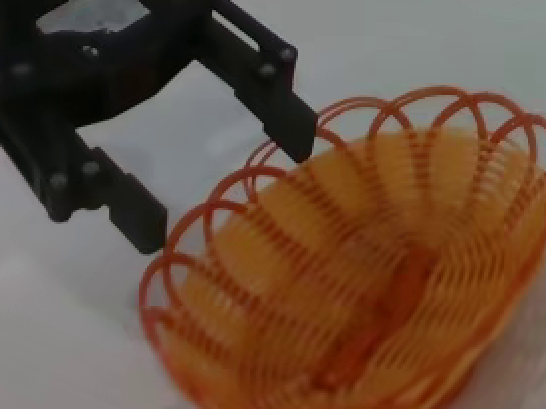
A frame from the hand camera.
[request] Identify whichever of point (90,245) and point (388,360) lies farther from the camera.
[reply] point (90,245)
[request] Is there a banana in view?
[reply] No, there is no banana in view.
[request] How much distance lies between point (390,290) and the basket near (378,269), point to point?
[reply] 12 mm
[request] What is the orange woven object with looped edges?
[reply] It is a basket.
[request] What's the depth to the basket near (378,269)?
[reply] 439 mm
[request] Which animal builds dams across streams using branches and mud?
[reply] The beaver
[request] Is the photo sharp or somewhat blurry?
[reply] Somewhat blurry
